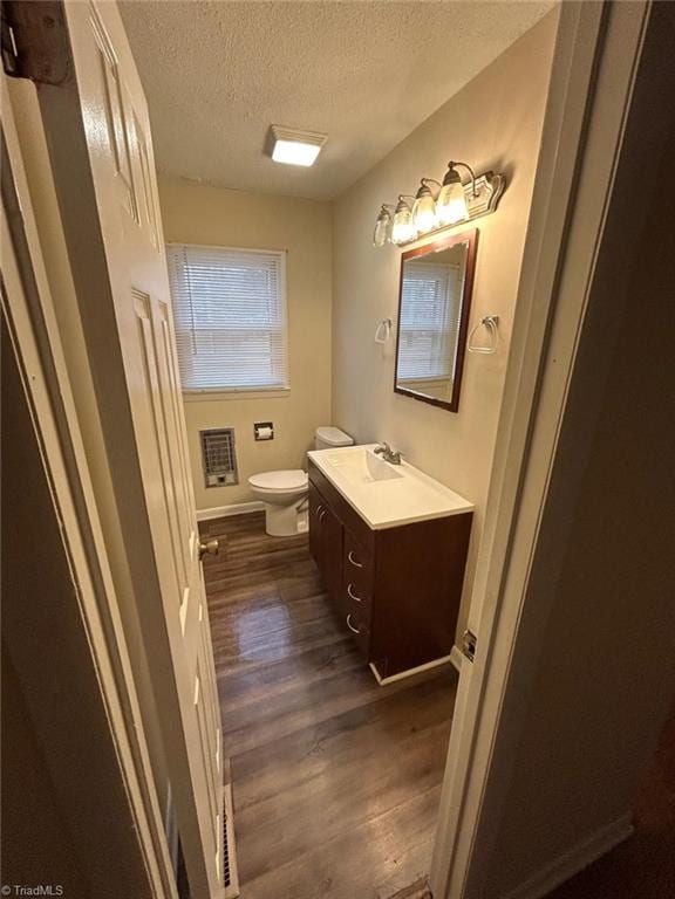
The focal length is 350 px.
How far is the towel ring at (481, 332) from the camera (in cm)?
137.5
